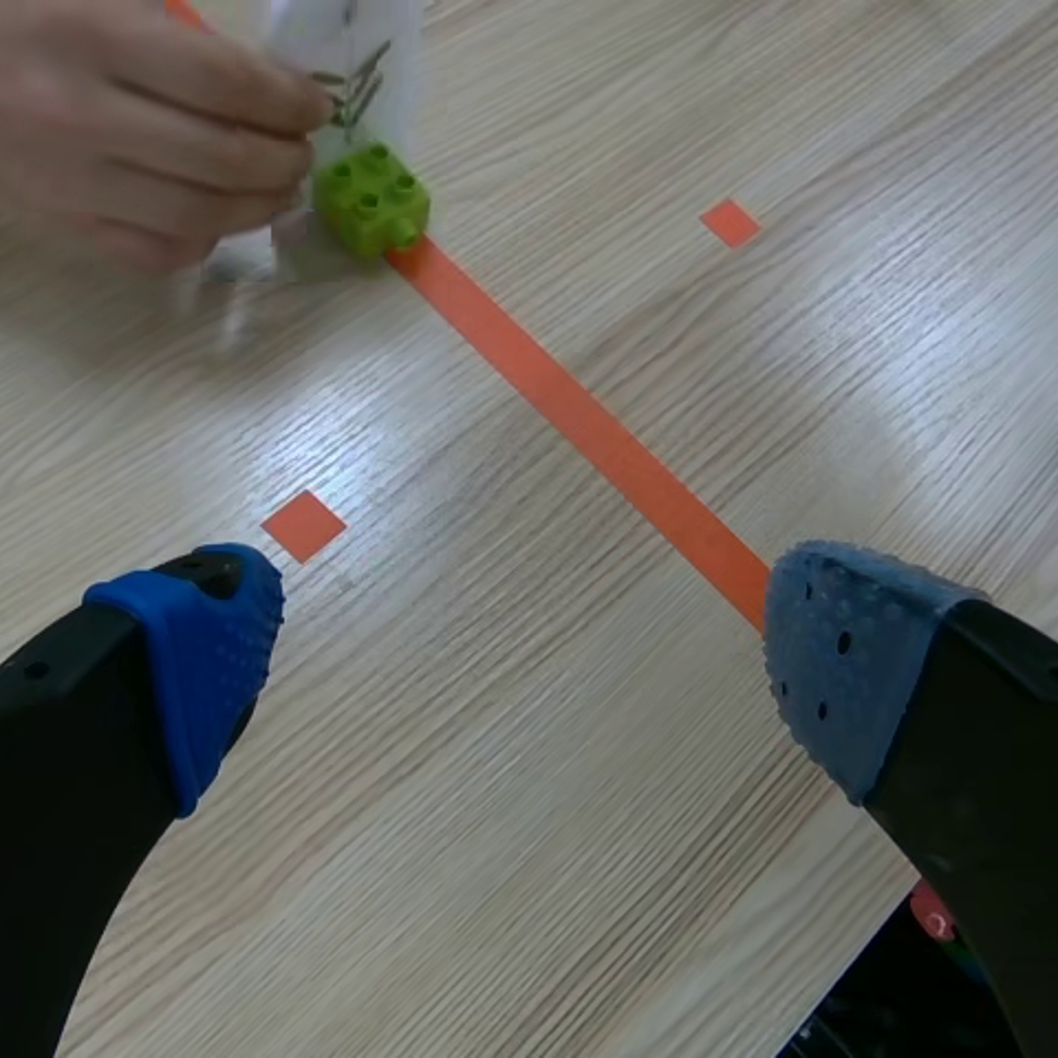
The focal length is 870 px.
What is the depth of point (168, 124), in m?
0.245
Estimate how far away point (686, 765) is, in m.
0.266
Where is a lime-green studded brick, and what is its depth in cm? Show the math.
Position in the image: (371, 199)
Opposite edges: (338, 161), (409, 245)
Apparent size = √((409 - 338)² + (245 - 161)²) = 110 px
Physical size ≈ 3.9 cm
Distance from the camera = focal length · physical size / apparent size = 870 · 3.9 / 110 = 30.8 cm
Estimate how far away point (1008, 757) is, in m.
0.084
